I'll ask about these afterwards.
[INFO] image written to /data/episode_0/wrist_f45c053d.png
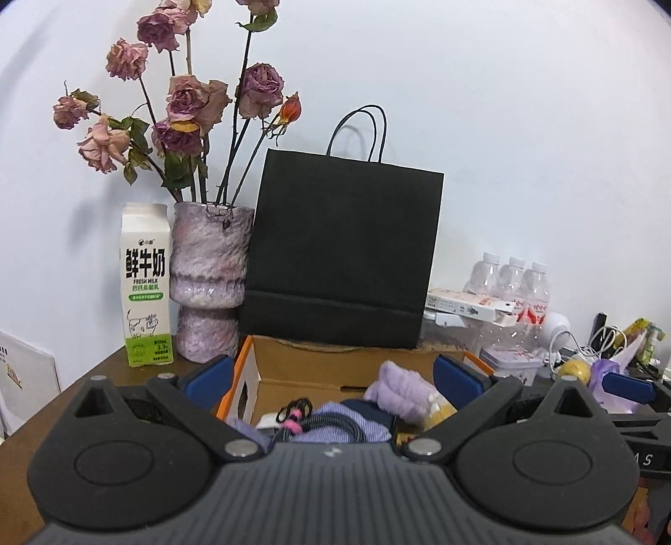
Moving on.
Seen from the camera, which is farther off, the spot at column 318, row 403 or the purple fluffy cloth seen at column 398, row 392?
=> The spot at column 318, row 403
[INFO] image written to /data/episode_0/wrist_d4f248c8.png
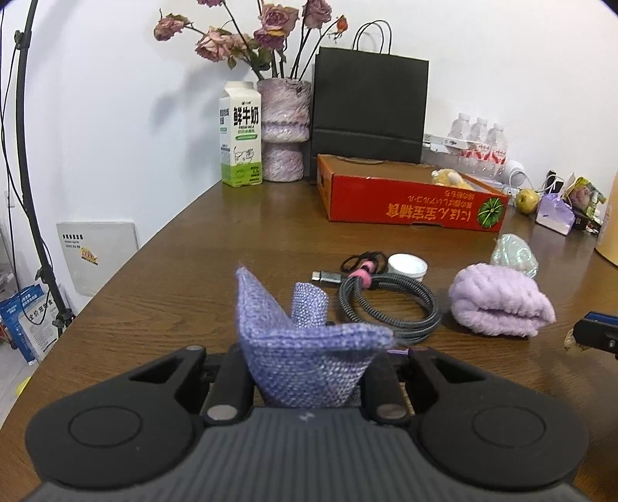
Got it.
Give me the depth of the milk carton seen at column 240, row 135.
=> 56.1 centimeters
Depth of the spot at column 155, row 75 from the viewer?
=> 62.1 centimeters
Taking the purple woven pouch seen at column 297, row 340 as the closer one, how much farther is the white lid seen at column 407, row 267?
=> 22.1 centimeters
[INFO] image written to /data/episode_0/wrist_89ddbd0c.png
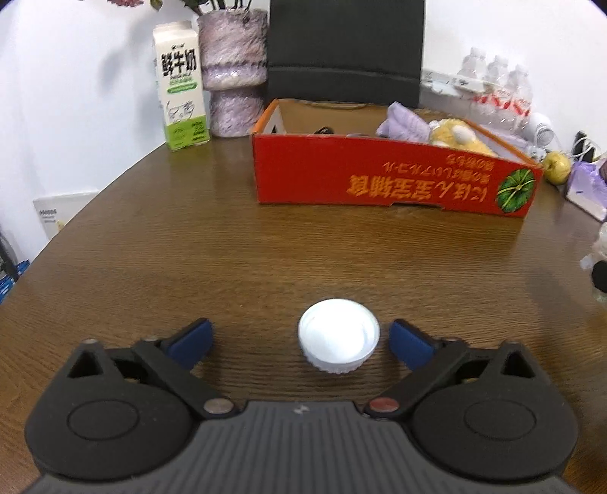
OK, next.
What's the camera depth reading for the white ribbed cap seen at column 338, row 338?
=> 13.8 centimeters
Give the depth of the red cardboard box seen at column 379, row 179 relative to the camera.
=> 25.4 centimeters
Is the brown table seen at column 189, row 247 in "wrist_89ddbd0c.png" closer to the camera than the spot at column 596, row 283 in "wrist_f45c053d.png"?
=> Yes
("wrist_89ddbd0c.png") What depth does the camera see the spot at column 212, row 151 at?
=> 42.0 centimeters
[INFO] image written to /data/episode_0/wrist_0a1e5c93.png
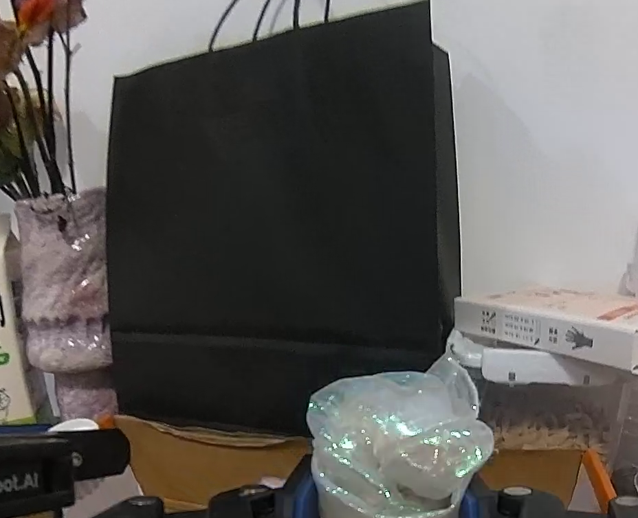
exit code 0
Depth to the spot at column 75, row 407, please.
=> 40.9 centimeters
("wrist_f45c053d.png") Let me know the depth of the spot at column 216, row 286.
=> 42.1 centimeters
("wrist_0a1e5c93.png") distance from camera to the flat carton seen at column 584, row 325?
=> 23.7 centimeters
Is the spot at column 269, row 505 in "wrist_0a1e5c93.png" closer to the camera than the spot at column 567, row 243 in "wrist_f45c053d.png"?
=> Yes
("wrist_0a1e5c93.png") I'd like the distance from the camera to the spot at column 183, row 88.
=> 34.2 centimeters
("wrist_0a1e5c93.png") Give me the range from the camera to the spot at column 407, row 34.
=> 26.6 centimeters
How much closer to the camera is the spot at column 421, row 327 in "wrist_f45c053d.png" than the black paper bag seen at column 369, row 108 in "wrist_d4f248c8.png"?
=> 12.5 centimeters
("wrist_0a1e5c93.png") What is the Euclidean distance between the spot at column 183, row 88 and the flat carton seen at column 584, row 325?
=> 29.9 centimeters
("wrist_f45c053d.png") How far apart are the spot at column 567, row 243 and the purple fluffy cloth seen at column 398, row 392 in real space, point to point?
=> 55.0 centimeters
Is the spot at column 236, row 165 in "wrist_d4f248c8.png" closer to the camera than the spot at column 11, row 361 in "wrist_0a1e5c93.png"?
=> No
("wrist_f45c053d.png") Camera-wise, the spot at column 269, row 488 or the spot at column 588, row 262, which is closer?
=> The spot at column 269, row 488
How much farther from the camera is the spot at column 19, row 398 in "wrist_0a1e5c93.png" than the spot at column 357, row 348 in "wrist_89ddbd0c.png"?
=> 27.1 centimeters
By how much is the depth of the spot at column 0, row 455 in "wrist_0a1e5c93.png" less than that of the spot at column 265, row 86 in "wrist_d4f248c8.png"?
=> 44.8 centimeters
